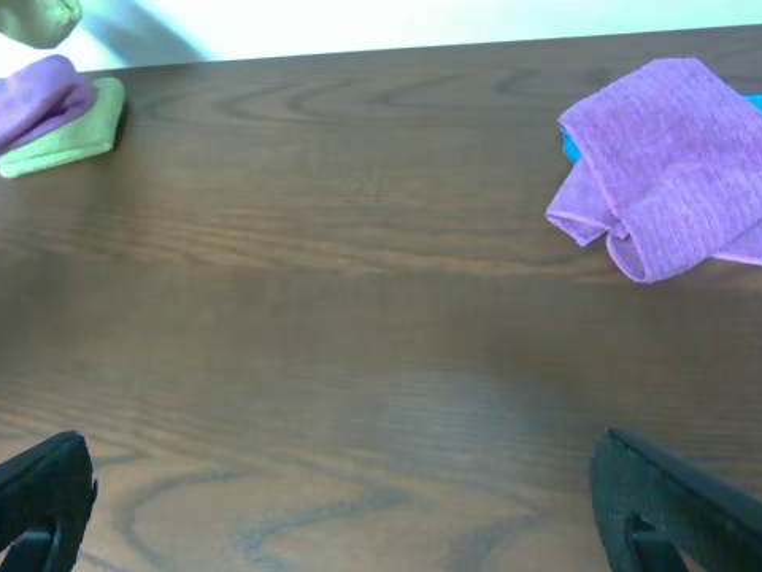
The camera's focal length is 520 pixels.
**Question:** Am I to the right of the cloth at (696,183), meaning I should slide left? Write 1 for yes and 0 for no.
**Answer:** 0

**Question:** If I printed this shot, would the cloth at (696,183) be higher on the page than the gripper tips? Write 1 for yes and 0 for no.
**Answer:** 1.

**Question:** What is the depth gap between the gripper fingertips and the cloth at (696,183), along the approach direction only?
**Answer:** Still 31.1 cm.

